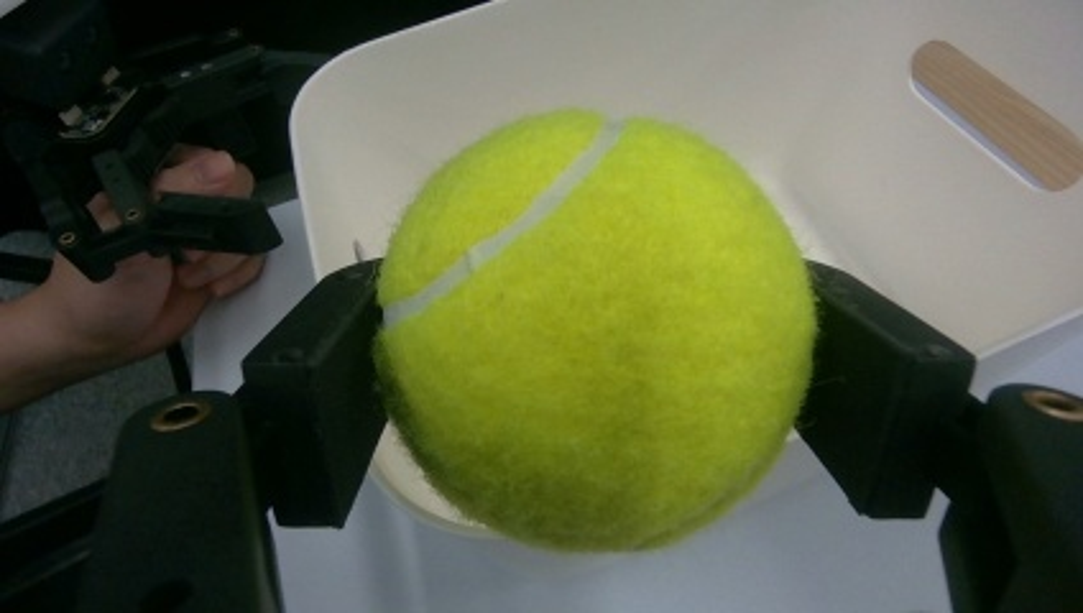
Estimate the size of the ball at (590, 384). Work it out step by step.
Physical size ≈ 6.0 cm
Endpoints: (579, 551), (610, 117)
Size in pixels = √((610 - 579)² + (551 - 117)²) = 435 px
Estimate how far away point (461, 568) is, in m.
0.243
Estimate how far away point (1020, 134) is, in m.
0.219
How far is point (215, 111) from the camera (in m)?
0.268
